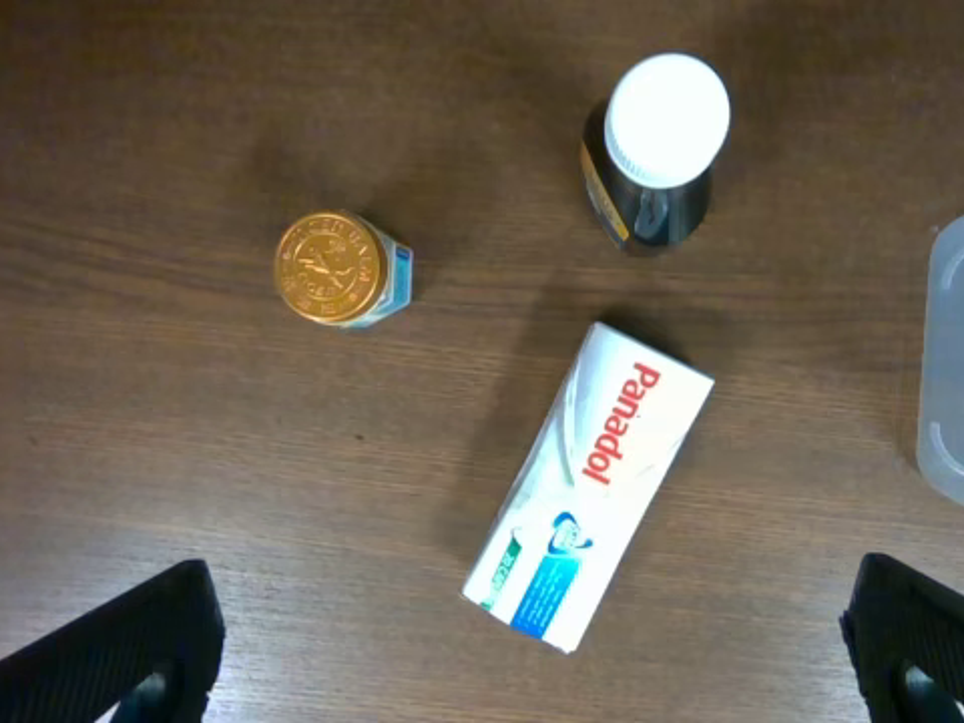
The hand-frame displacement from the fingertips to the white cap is 3 centimeters right, 6 centimeters up and 10 centimeters forward.
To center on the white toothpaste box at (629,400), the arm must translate right.
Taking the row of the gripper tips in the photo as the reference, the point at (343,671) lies below it.
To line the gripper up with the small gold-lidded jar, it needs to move 7 centimeters left.
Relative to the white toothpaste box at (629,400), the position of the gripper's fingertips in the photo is lower.
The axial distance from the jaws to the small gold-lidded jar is 15 centimeters.
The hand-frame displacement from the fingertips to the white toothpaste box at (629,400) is 3 centimeters right, 5 centimeters down and 14 centimeters forward.
